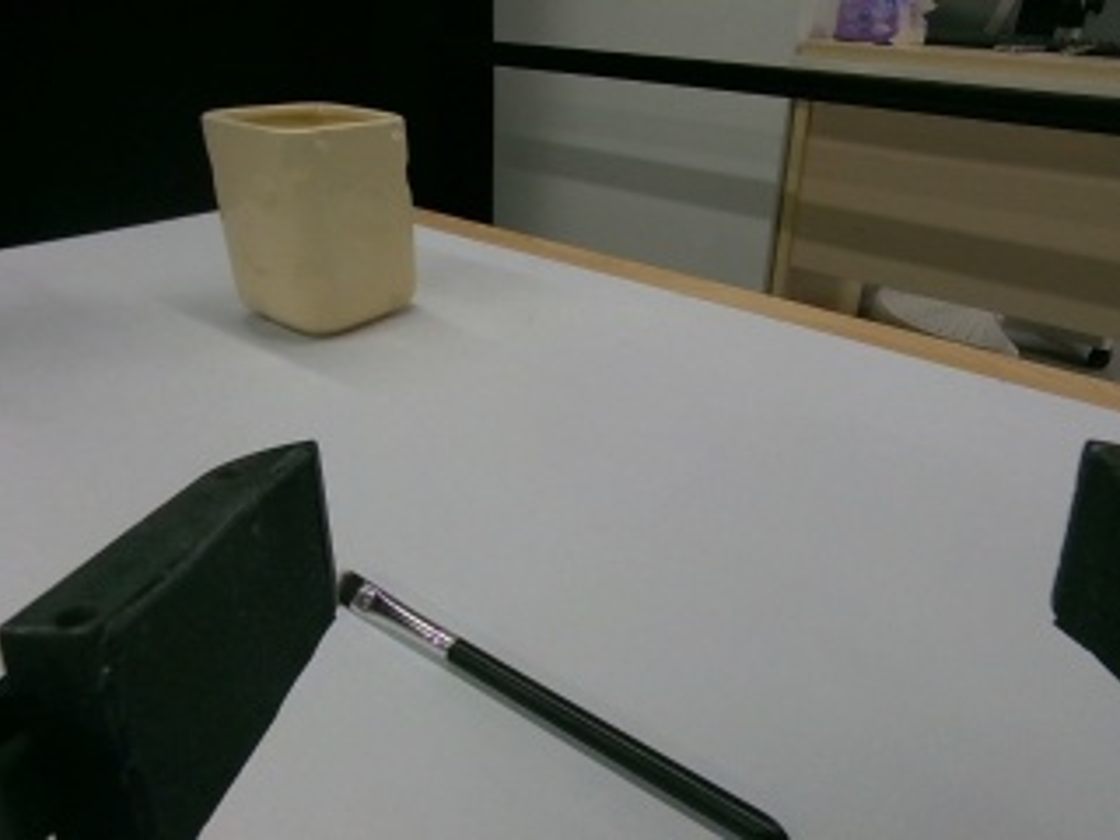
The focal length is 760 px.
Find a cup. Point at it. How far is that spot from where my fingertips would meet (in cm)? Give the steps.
Where the fingertips would meet: at (685, 463), depth ≈ 11.2 cm
Cup: at (302, 155), depth ≈ 36.4 cm
Ahead = object depth - fingertip depth = 36.4 - 11.2 = 25.2 cm
Right of the fingertips ≈ -16.4 cm
Down from the fingertips ≈ -13.3 cm
Total distance = √(ahead² + right² + down²) = √(25.2² + (-16.4)² + (-13.3)²) = 32.9 cm
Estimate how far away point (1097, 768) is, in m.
0.194
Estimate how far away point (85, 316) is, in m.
0.425
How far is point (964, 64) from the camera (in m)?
1.250
